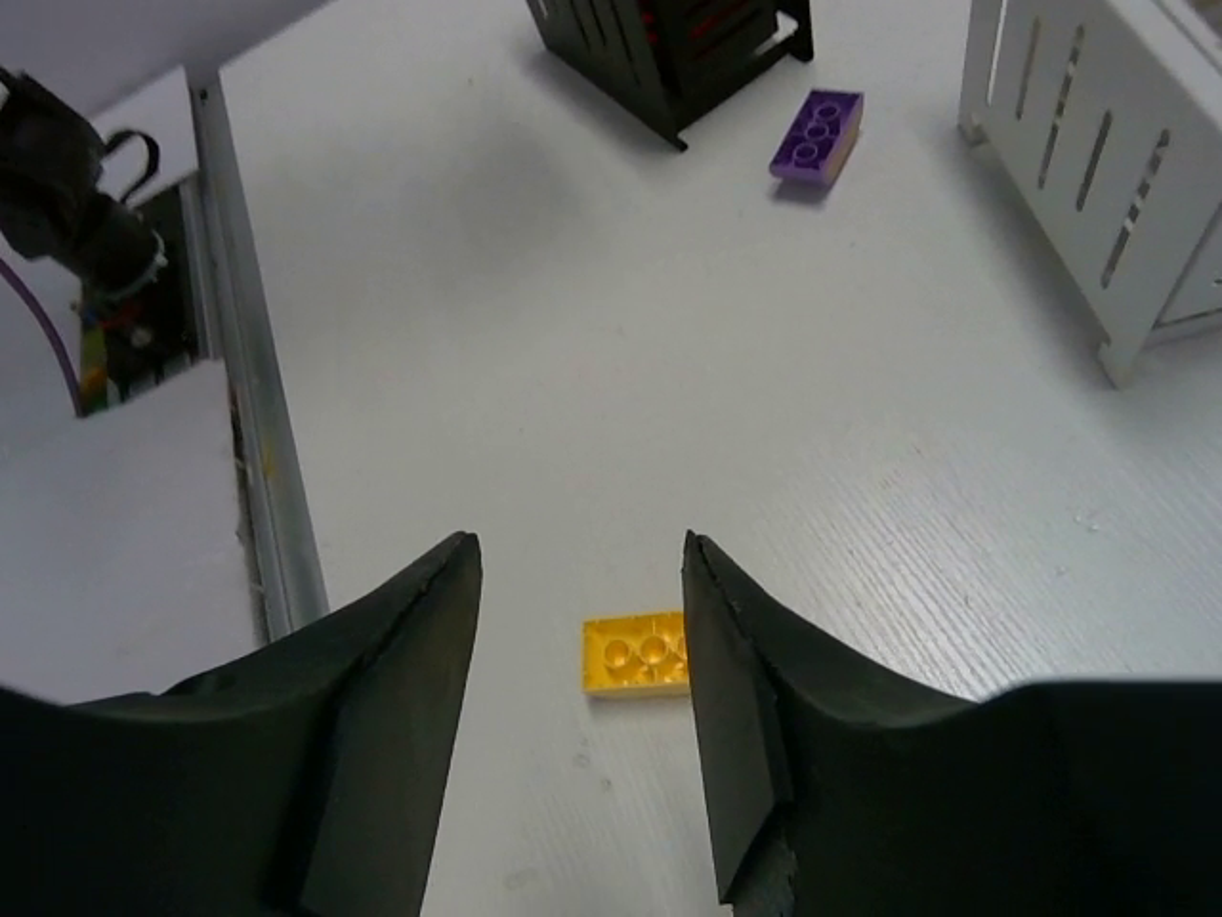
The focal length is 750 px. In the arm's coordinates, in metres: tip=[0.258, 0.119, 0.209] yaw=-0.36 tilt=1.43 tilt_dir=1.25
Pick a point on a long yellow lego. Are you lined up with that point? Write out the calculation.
Long yellow lego: at (634, 658)
Where the gripper would land, going straight down: (726, 739)
Error right in the picture: about -0.034 m
Error up in the picture: about 0.031 m
Picture right, in the arm's axes = (cos(yaw), sin(yaw)) = (cos(-0.36), sin(-0.36)) = (0.936, -0.352)
Picture up, in the arm's axes = (-sin(yaw), cos(yaw)) = (0.352, 0.936)
Move = error right * picture right + error up * picture up = -0.034 * (0.936, -0.352) + 0.031 * (0.352, 0.936) = (-0.021, 0.041) m
Goal = tip + move = (0.258, 0.119) + (-0.021, 0.041) = (0.237, 0.160) m
Distance to move = sqrt((-0.021)^2 + 0.041^2) = 0.046 m
Lined up (within 0.02 m)? 0.046 >= 0.02, so no
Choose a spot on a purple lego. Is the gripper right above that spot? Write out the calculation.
Purple lego: at (821, 138)
Where the gripper would land, going straight down: (726, 739)
Error right in the picture: about 0.081 m
Error up in the picture: about 0.312 m
Picture right, in the arm's axes = (cos(yaw), sin(yaw)) = (cos(-0.36), sin(-0.36)) = (0.936, -0.352)
Picture up, in the arm's axes = (-sin(yaw), cos(yaw)) = (0.352, 0.936)
Move = error right * picture right + error up * picture up = 0.081 * (0.936, -0.352) + 0.312 * (0.352, 0.936) = (0.186, 0.264) m
Goal = tip + move = (0.258, 0.119) + (0.186, 0.264) = (0.444, 0.383) m
Distance to move = sqrt(0.186^2 + 0.264^2) = 0.323 m
Lined up (within 0.02 m)? 0.323 >= 0.02, so no
